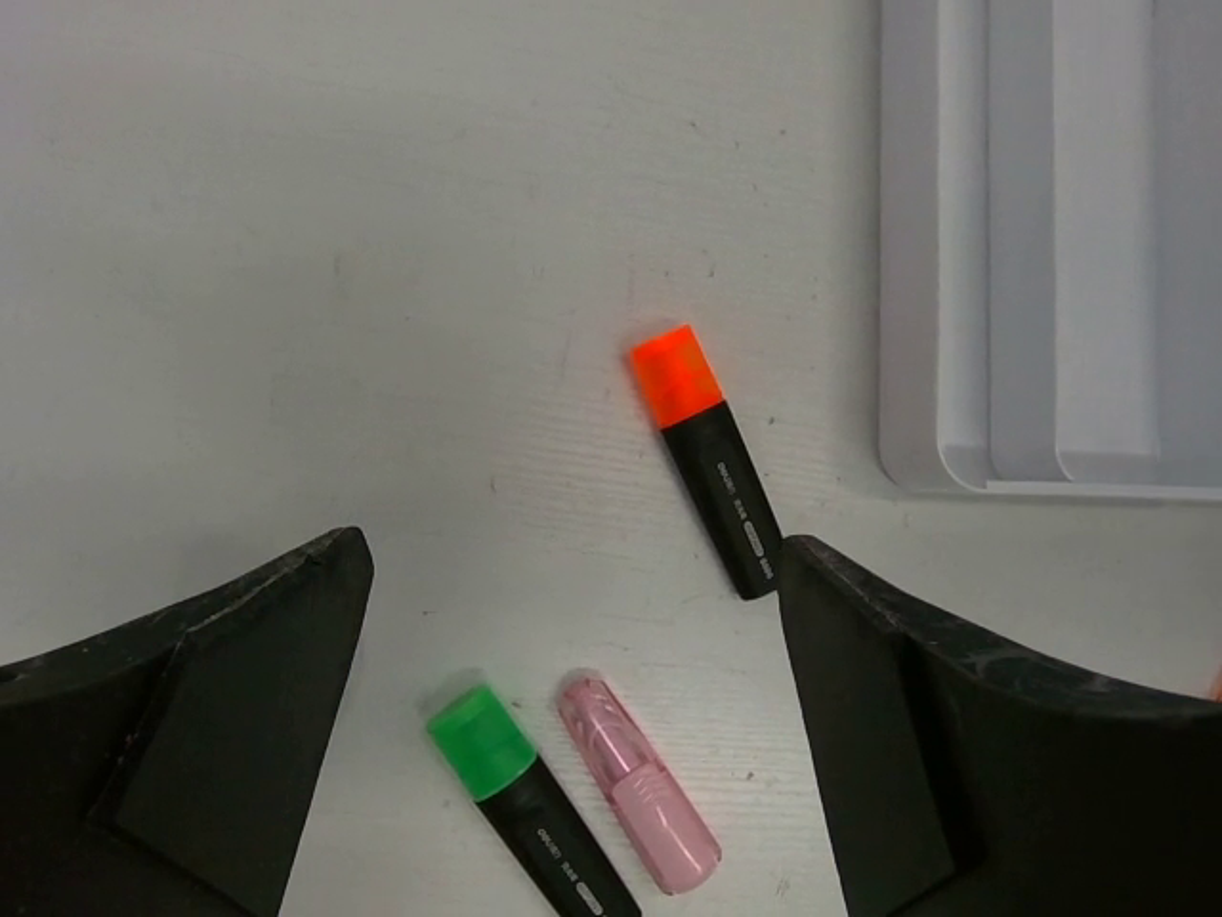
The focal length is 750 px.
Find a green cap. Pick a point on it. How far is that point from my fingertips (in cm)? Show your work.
Where the fingertips would meet: pixel (569, 550), depth ≈ 14.9 cm
Green cap: pixel (489, 753), depth ≈ 25.8 cm
Ahead = object depth - fingertip depth = 25.8 - 14.9 = 10.9 cm
Right of the fingertips ≈ -3.2 cm
Down from the fingertips ≈ 8.3 cm
Straight-line distance = √(ahead² + right² + down²) = √(10.9² + (-3.2)² + 8.3²) = 14.1 cm
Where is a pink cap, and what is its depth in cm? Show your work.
Position in the image: (673, 839)
Edges: (608, 800), (663, 765)
Apparent size = √((663 - 608)² + (800 - 765)²) = 65 px
Physical size ≈ 2.3 cm
Depth = focal length × physical size / apparent size = 750 × 2.3 / 65 = 26.5 cm
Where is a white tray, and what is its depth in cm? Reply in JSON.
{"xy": [1054, 134], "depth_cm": 31.3}
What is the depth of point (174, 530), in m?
0.262
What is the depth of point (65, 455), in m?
0.258
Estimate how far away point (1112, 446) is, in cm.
31.1
